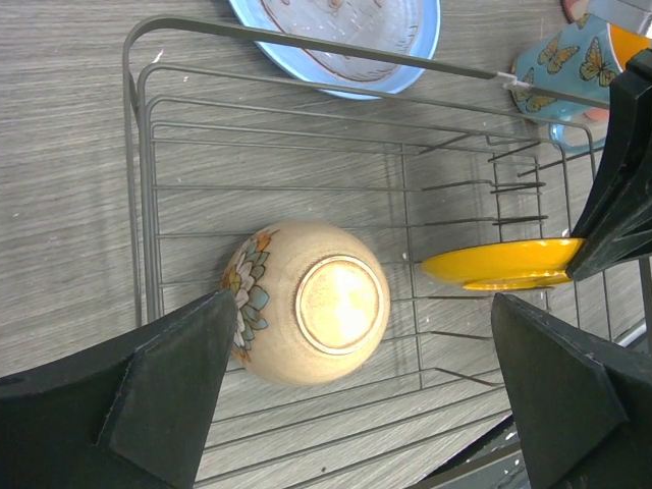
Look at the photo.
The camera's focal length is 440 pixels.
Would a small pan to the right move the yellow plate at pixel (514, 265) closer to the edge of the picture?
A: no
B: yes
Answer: A
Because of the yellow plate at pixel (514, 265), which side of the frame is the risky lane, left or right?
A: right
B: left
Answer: A
